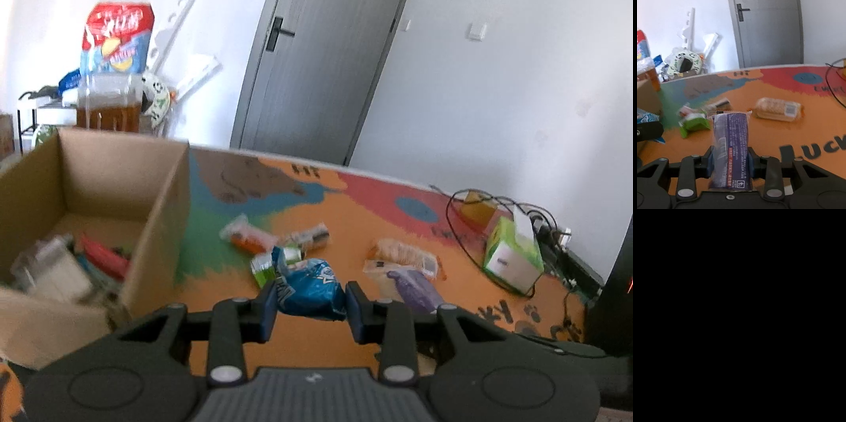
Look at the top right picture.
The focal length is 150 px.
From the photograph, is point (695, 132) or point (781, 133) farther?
point (695, 132)

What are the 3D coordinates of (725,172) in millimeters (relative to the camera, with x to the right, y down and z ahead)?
(-12, 52, 107)

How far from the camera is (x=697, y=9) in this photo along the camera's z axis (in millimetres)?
1571

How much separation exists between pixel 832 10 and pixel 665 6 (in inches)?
75.57

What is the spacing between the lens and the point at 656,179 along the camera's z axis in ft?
0.192

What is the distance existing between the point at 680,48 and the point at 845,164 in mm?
1772

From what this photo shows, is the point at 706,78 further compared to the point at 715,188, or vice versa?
the point at 706,78

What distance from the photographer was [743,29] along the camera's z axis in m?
1.732

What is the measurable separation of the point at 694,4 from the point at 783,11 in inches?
43.60

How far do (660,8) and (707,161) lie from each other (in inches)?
87.36

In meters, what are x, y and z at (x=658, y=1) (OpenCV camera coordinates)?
(-1.067, -1.419, 1.454)

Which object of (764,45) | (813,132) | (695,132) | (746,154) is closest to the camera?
(746,154)

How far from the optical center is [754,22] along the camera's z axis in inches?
66.35

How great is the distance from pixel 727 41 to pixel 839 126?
182.1cm

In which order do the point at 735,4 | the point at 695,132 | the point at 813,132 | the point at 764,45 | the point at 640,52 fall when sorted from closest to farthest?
the point at 813,132, the point at 695,132, the point at 640,52, the point at 735,4, the point at 764,45

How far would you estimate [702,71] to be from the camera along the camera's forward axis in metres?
1.792

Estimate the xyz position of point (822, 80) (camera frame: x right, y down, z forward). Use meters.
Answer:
(0.246, -0.076, 0.410)

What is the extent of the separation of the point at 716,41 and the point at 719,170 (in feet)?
6.323

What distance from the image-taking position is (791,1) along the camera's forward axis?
1.507 metres

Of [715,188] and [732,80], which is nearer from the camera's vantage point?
[715,188]

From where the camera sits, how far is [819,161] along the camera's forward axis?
0.189 metres

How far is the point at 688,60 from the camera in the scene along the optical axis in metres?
1.641

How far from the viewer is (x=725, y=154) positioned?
120 millimetres
